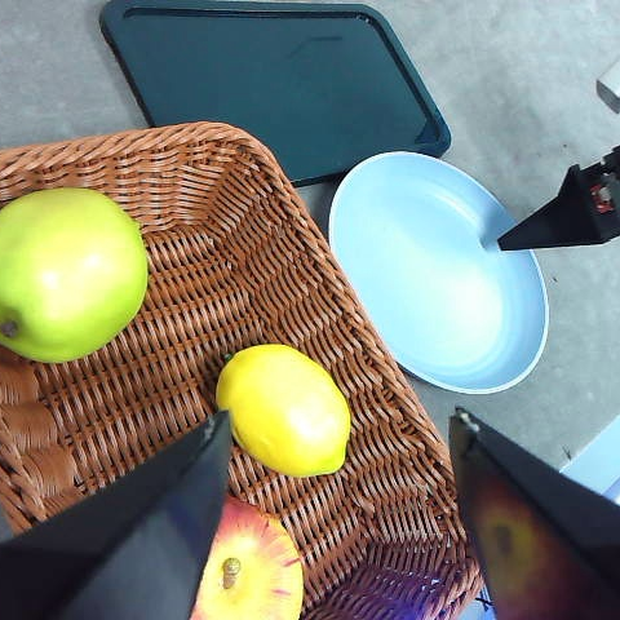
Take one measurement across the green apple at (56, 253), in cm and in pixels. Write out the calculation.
True span ≈ 7.8 cm
Edge pixels: (56, 189), (56, 362)
Apparent span = 362 − 189 = 173 px
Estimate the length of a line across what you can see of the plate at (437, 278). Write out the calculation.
True span ≈ 20.2 cm
Edge pixels: (372, 157), (513, 386)
Apparent span = √((513 − 372)² + (386 − 157)²) = 269 px
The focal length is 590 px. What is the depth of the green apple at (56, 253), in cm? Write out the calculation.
Distance from the camera = focal length × true span / apparent span = 590 × 7.8 / 173 = 26.6 cm
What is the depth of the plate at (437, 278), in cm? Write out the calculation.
Distance from the camera = focal length × true span / apparent span = 590 × 20.2 / 269 = 44.3 cm
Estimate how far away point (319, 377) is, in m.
0.301
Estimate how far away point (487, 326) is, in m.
0.472
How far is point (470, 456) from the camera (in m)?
0.117
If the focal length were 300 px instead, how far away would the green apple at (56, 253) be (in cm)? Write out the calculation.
Distance from the camera = focal length × true span / apparent span = 300 × 7.8 / 173 = 13.5 cm
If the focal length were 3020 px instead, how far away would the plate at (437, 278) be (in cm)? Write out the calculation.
Distance from the camera = focal length × true span / apparent span = 3020 × 20.2 / 269 = 226.8 cm
